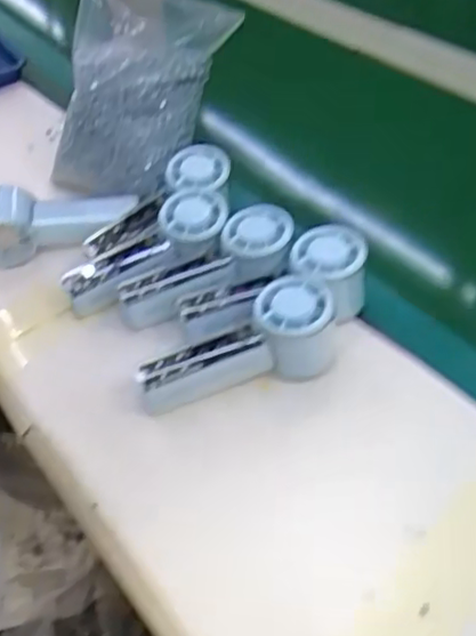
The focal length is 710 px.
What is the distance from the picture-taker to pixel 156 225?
0.612 m

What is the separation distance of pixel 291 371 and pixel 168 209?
173 mm

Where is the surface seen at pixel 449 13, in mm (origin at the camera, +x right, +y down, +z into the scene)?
(357, -518, 1194)

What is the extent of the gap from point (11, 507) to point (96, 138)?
76.1cm

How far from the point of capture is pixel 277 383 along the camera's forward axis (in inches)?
21.40

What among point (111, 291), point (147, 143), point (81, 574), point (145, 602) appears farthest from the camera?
point (81, 574)

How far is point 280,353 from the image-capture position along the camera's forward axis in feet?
1.781

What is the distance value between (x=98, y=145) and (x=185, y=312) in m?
0.214

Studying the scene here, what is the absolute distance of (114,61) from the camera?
0.650 meters

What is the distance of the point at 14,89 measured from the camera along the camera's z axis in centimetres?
84.6

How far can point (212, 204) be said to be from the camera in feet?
1.965

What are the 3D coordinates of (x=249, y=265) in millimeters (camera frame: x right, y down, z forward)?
(9, -42, 563)

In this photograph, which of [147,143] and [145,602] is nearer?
[145,602]

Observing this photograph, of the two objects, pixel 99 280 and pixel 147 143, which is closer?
pixel 99 280

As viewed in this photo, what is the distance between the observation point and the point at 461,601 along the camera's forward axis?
0.426m

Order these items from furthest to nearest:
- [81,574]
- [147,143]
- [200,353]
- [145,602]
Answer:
[81,574]
[147,143]
[200,353]
[145,602]

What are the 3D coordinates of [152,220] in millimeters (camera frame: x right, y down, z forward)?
(-77, -87, 631)

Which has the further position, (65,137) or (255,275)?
(65,137)

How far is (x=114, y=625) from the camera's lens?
3.739 ft

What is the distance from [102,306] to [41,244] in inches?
4.03

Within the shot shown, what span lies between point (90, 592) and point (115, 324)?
724mm

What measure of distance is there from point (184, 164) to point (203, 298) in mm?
142

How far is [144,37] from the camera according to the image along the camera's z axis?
65.0 cm
